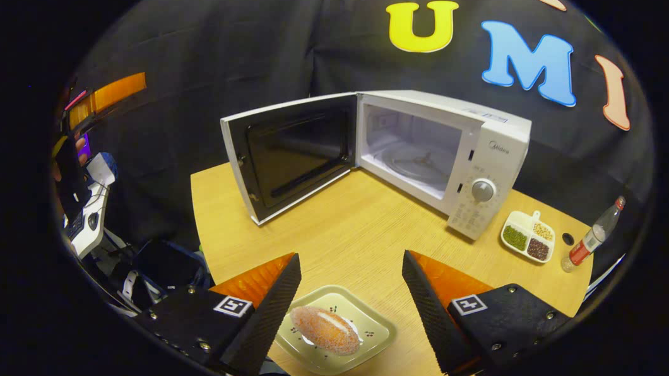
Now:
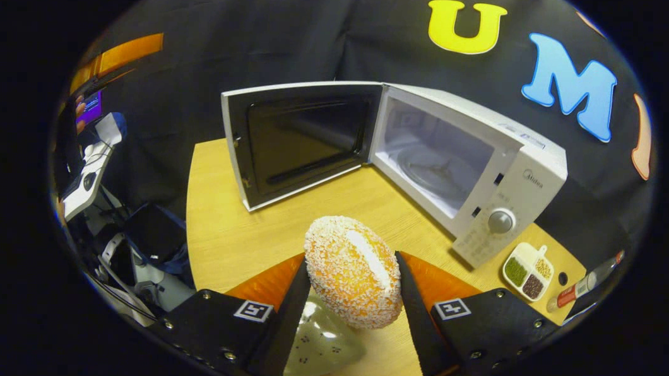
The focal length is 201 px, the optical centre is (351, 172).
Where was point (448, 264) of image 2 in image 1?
[448, 240]
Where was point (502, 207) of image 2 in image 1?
[479, 178]
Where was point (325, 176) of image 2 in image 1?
[321, 184]
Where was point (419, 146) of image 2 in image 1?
[399, 143]
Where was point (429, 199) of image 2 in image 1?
[417, 187]
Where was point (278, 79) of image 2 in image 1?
[255, 103]
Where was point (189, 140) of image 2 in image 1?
[181, 173]
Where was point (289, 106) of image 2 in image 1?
[279, 125]
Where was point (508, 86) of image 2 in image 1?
[469, 75]
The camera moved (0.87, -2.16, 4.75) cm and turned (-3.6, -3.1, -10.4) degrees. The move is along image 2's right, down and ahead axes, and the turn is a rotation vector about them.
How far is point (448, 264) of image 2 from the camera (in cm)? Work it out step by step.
In image 1: (448, 240)
Lens distortion: too large to triangulate
Estimated depth ≈ 30.2 cm
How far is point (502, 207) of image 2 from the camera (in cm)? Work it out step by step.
In image 1: (479, 178)
Lens distortion: too large to triangulate
Estimated depth ≈ 22.6 cm
